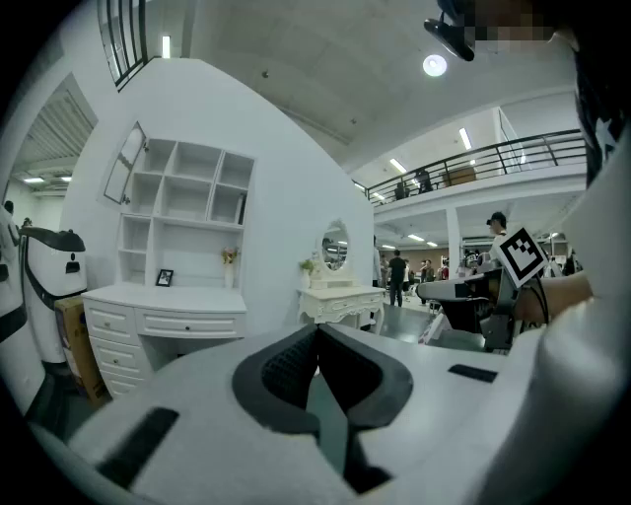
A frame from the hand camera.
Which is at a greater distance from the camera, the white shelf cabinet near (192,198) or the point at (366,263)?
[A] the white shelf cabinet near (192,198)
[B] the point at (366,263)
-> [B]
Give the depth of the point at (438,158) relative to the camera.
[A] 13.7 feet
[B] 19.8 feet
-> [A]
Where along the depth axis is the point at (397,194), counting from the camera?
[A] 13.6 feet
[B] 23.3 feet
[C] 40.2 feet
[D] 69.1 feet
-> [A]
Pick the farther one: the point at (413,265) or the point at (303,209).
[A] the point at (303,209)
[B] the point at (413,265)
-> [B]
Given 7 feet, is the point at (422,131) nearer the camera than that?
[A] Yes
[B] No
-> [B]
